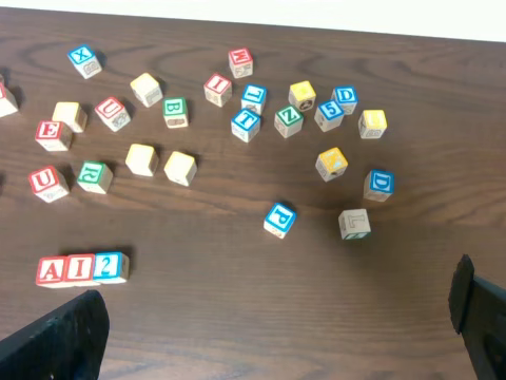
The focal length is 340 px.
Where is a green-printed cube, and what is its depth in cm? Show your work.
Pixel: (94, 178)
Edge pixels: (89, 192), (100, 163)
Apparent size = √((100 - 89)² + (192 - 163)²) = 31 px
True size ≈ 4.0 cm
Distance = focal length × true size / apparent size = 340 × 4.0 / 31 = 43.9 cm
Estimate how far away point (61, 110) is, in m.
0.47
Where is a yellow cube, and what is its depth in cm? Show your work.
Pixel: (303, 94)
Edge pixels: (298, 82), (305, 110)
Apparent size = √((305 - 298)² + (110 - 82)²) = 29 px
True size ≈ 4.1 cm
Distance = focal length × true size / apparent size = 340 × 4.1 / 29 = 48.1 cm
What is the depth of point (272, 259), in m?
0.43
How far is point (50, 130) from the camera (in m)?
0.45
